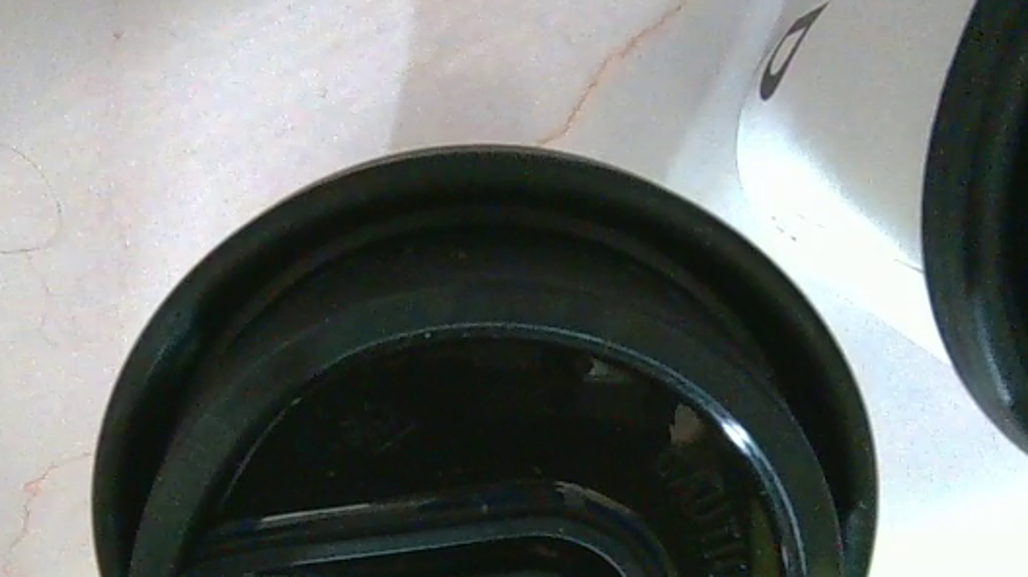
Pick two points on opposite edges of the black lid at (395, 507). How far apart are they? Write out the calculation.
Real size ≈ 9.1 cm
Opposite edges: (94, 507), (874, 507)
Apparent size = 874 − 94 = 780 px
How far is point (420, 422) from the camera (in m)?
0.078
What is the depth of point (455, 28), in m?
0.167
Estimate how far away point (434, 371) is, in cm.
7.6
